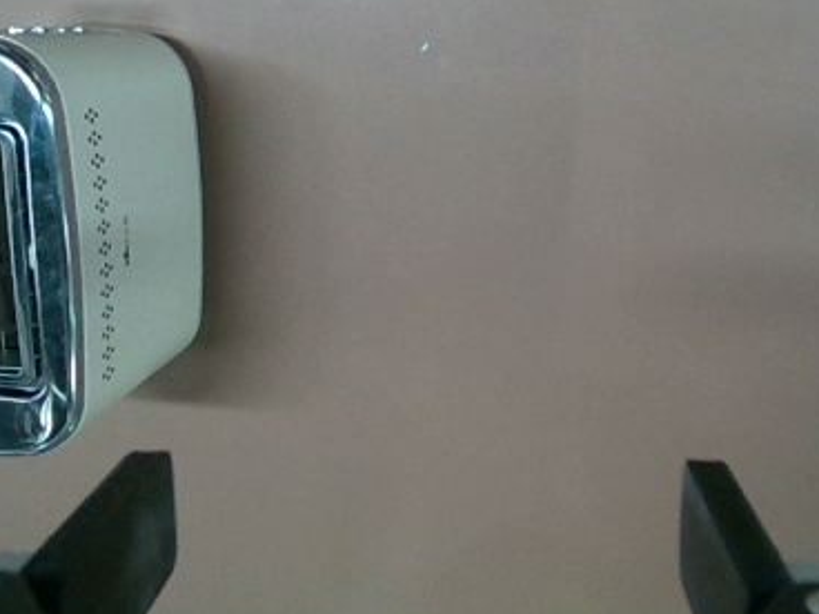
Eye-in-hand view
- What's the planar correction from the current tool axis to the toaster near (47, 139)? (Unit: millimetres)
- Left 225mm and up 58mm
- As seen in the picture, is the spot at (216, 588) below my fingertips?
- Yes
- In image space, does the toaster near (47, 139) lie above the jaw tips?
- Yes
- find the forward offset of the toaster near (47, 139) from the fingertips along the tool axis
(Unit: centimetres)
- About 30.5cm
